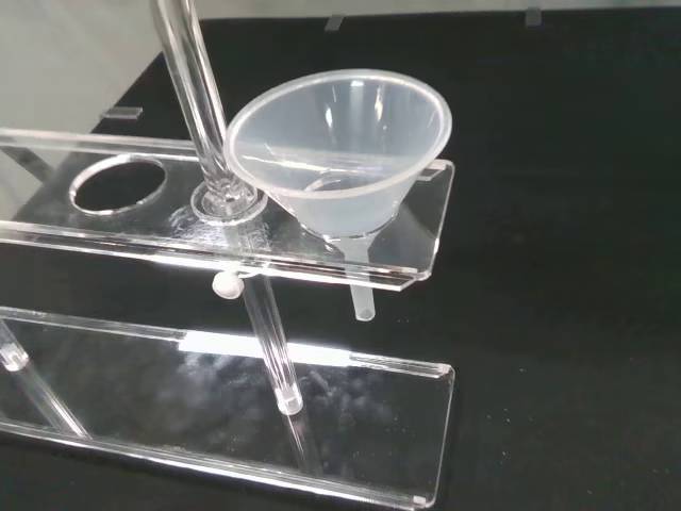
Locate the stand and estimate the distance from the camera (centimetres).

(129, 228), 28.6 cm

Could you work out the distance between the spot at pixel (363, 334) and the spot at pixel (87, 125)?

around 47.0 cm

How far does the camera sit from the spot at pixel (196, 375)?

around 44.9 cm

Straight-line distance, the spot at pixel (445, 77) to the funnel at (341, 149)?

around 45.3 cm

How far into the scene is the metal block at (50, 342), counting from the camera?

I don't see any metal block in this image.

